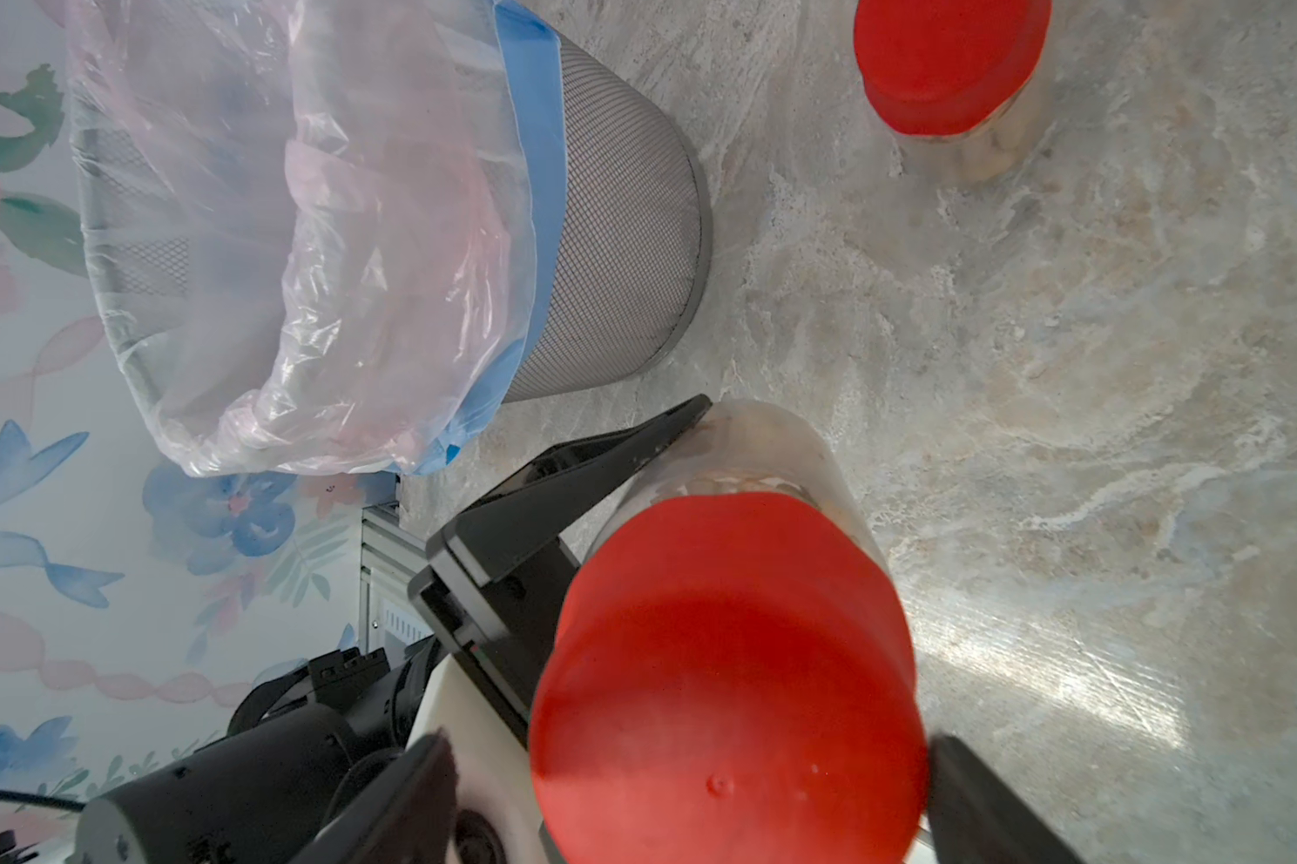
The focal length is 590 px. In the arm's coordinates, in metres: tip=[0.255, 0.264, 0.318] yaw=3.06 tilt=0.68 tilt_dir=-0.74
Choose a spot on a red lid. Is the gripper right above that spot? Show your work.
Red lid: pixel (730, 688)
Where the gripper would land: (699, 765)
Offset right in the image ≈ 0.010 m
Offset up in the image ≈ 0.018 m
Image right, in the arm's axes = (cos(yaw), sin(yaw)) = (cos(3.06), sin(3.06)) = (-0.997, 0.082)
Image up, in the arm's axes = (-sin(yaw), cos(yaw)) = (-0.082, -0.997)
Move = offset right * image right + offset up * image up = 0.010 * (-0.997, 0.082) + 0.018 * (-0.082, -0.997) = (-0.011, -0.017) m
New position = tip + move = (0.255, 0.264) + (-0.011, -0.017) = (0.244, 0.247) m
Length of the move = sqrt((-0.011)^2 + (-0.017)^2) = 0.02025 m
Lined up (within 0.02 m)? 0.02025 >= 0.02, so no
